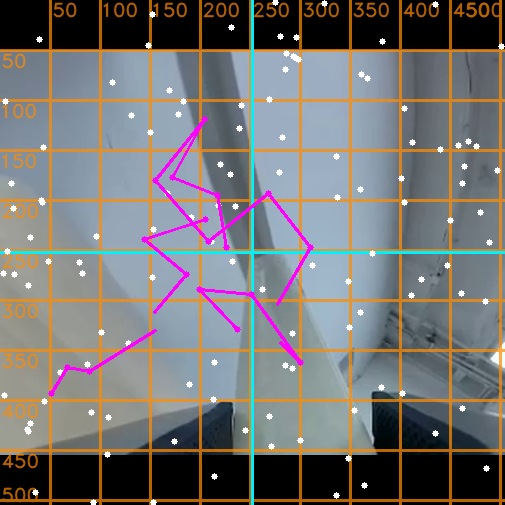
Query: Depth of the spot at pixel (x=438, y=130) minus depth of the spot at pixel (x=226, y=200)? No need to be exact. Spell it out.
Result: Twenty centimetres
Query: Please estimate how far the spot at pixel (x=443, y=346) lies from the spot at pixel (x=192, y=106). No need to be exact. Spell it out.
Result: Three hundred thirty-one centimetres
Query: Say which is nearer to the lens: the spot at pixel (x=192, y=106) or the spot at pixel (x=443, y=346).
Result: The spot at pixel (x=192, y=106)
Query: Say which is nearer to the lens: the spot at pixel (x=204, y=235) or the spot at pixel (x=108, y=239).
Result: The spot at pixel (x=108, y=239)
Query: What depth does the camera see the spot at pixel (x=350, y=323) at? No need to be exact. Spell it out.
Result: One hundred ninety-four centimetres
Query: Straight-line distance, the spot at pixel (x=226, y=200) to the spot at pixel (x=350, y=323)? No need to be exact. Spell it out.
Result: One hundred sixty-five centimetres
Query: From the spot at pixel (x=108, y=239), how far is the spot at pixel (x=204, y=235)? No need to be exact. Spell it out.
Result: Forty-three centimetres
